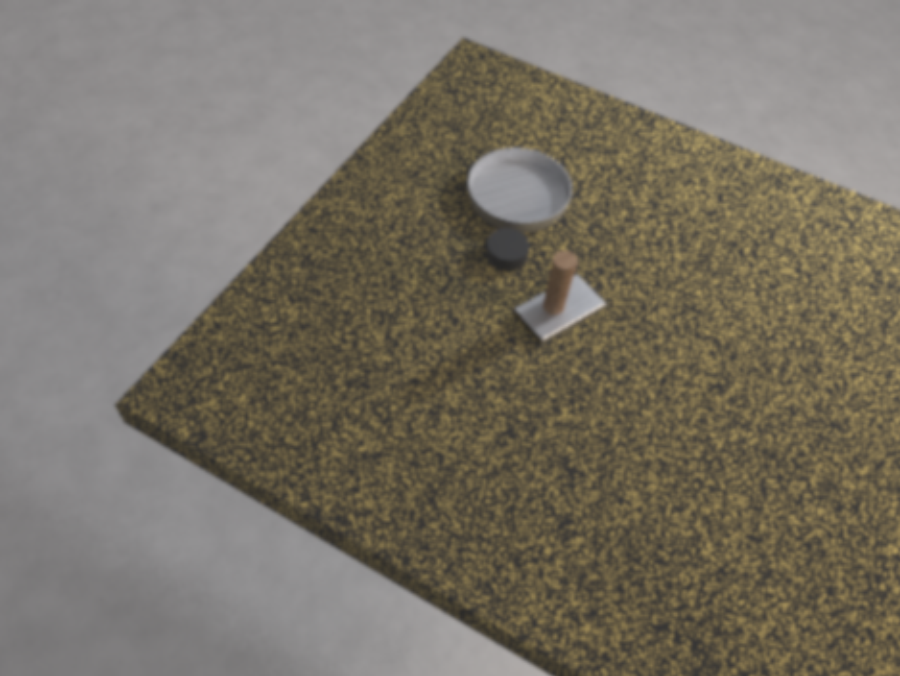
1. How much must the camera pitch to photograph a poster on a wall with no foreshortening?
About 54°.
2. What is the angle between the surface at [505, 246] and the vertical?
About 89°.
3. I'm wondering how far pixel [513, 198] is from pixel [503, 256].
About 7 centimetres.
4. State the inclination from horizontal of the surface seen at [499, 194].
About 0°.
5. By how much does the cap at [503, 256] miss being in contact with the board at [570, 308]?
About 3 centimetres.
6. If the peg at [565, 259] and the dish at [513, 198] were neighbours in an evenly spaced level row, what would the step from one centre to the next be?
About 12 centimetres.
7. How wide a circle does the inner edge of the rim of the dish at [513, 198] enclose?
About 9 centimetres.
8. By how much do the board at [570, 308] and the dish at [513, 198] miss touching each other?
About 6 centimetres.
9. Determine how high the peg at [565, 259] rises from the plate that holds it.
About 5 centimetres.
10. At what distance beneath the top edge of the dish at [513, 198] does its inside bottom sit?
About 1 centimetre.
